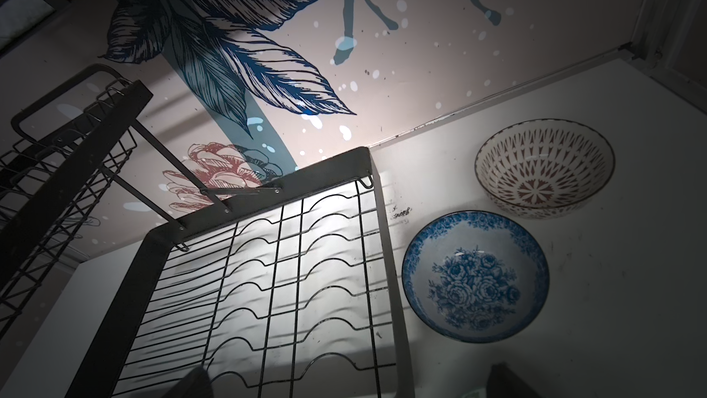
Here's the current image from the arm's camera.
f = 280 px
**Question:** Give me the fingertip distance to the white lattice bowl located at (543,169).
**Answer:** About 32.5 cm from the white lattice bowl located at (543,169).

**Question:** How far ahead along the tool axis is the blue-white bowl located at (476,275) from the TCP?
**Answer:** 16.7 cm ahead.

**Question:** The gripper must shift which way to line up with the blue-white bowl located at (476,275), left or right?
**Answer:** Confirmed: right.

